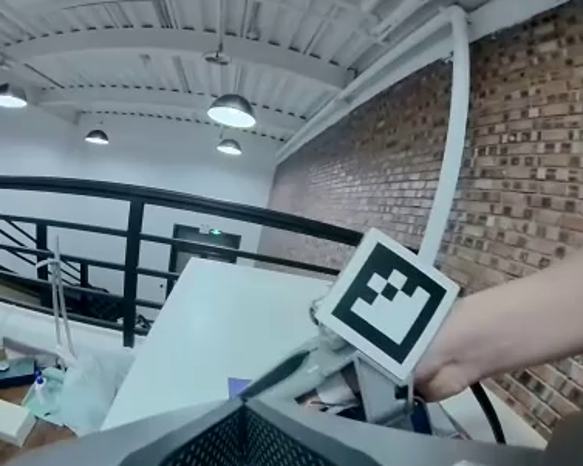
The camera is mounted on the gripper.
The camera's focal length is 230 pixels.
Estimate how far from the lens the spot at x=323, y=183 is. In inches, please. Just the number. 122.6
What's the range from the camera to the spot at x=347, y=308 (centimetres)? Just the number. 12.5
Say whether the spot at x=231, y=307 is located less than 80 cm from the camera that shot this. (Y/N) Y
